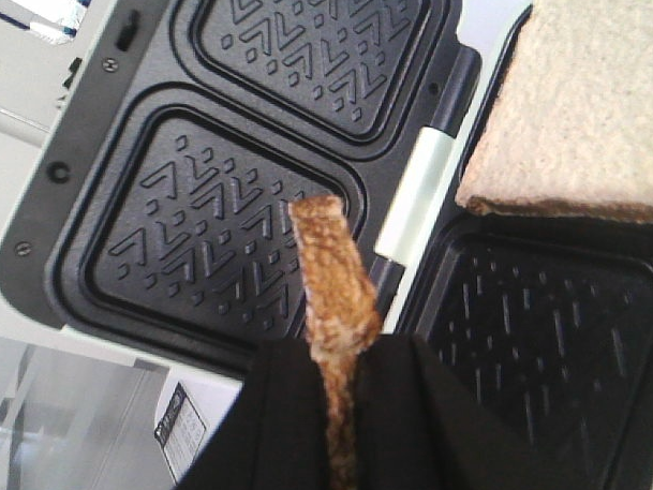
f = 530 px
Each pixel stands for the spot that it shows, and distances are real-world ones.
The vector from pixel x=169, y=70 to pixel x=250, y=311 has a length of 125 millimeters.
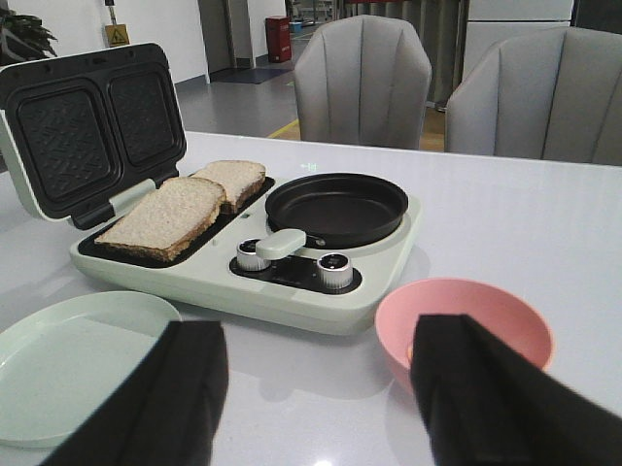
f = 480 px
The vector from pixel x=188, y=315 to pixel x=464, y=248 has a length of 334 millimeters.
